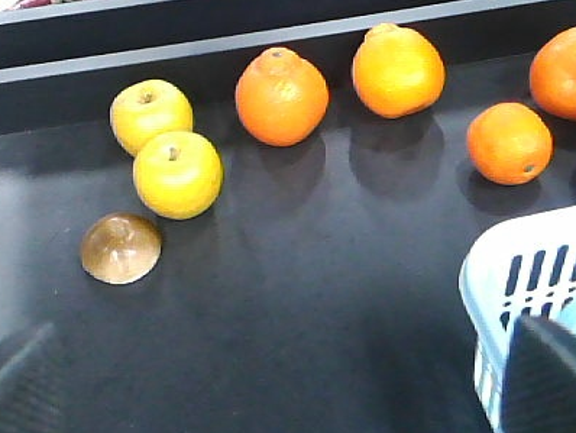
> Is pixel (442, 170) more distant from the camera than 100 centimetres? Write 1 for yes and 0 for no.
0
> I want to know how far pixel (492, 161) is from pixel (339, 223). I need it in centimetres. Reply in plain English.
About 15.0 centimetres apart.
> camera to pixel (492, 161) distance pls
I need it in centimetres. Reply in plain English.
Roughly 64.7 centimetres from the viewpoint.
